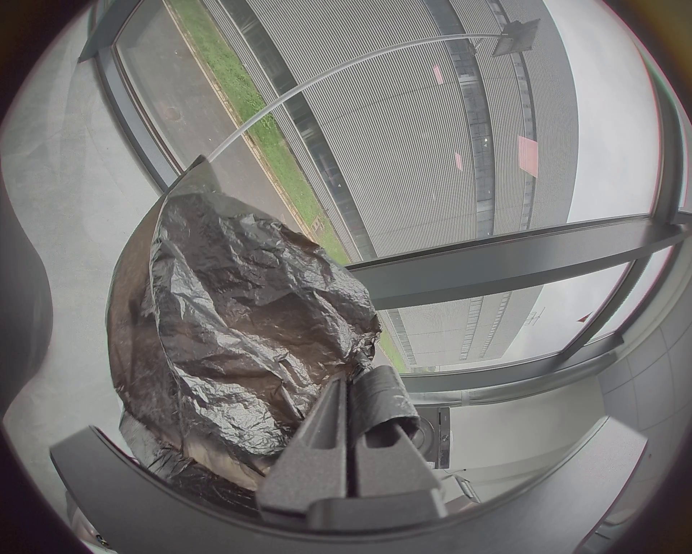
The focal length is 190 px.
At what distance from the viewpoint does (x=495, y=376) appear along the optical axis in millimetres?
1435

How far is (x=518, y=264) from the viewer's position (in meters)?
0.416

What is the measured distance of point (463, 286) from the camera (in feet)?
1.518

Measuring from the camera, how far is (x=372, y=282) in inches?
24.09

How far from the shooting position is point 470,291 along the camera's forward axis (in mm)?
465

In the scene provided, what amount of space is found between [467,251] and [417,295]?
22.5 centimetres

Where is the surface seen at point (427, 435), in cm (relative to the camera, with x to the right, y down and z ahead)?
(74.8, 144.2, 131.0)

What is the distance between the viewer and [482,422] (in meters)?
1.411

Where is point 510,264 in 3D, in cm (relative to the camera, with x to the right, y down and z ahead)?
(47.3, -3.9, 42.8)

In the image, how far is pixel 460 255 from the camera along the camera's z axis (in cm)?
53.0

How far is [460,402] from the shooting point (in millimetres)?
1522

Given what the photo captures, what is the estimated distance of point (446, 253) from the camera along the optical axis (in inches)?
22.08

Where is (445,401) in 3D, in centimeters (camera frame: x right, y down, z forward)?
(102.7, 128.1, 157.4)
